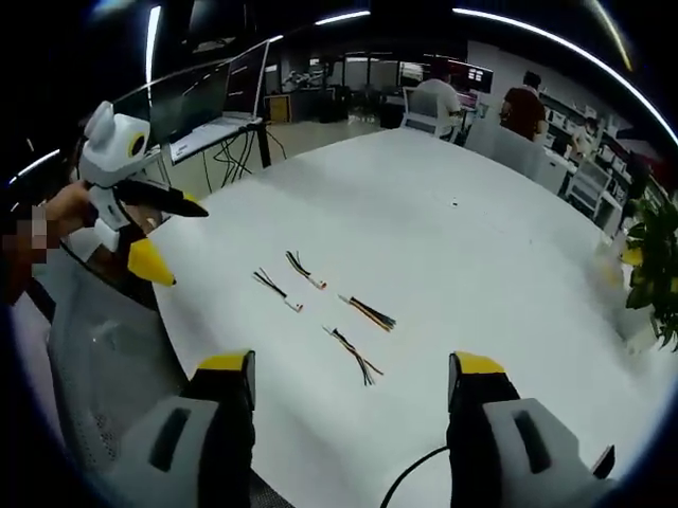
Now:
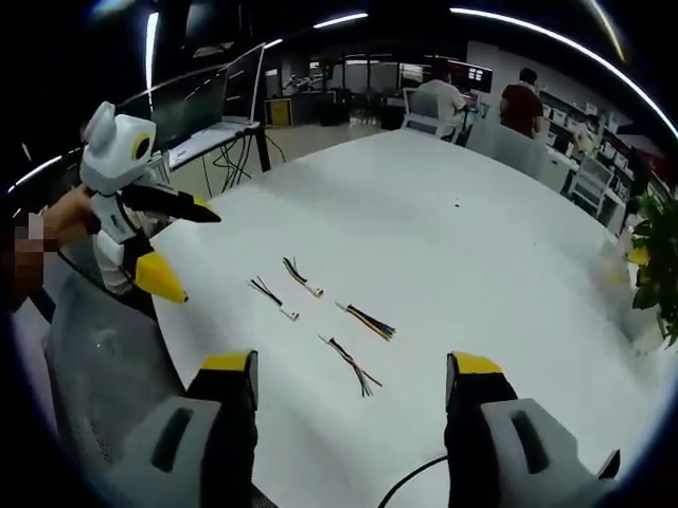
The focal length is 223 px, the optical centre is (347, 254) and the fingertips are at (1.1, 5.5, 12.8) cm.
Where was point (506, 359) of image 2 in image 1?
[505, 355]
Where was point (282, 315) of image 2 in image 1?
[286, 307]
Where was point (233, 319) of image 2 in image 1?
[237, 311]
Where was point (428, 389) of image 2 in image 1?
[428, 379]
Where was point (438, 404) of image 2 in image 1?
[440, 402]
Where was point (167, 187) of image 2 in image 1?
[159, 183]
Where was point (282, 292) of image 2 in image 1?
[286, 284]
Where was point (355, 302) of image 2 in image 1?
[356, 295]
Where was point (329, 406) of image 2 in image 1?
[333, 396]
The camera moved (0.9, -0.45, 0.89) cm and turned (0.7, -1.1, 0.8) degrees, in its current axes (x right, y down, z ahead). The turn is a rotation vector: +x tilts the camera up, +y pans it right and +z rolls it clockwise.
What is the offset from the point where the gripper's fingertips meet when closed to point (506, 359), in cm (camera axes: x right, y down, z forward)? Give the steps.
Match in image 1: (505, 355)
Lens distortion: too large to triangulate
Estimated depth ~ 20.7 cm
Right of the camera ~ 20.4 cm
Down from the camera ~ 13.4 cm
Offset = (right, down, depth) - fingertips = (20.4, 13.4, 20.7) - (1.1, 5.5, 12.8) = (19.3, 7.9, 7.9) cm
If I closed now, would that point be between the fingertips? no
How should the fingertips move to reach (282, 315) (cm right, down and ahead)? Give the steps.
Match in image 1: (286, 307)
Lens distortion: small
Without the rotation = (286, 307) rotated by (-0.7, 1.1, -0.8) degrees = (291, 310)
Shift in x = 291 - 282 = 9 px, too small to triangulate
Estimated depth ~ 26.7 cm
Right of the camera ~ -8.3 cm
Down from the camera ~ 7.8 cm
Offset = (right, down, depth) - fingertips = (-8.3, 7.8, 26.7) - (1.1, 5.5, 12.8) = (-9.4, 2.3, 13.9) cm
If I closed now, would that point be between the fingertips? no
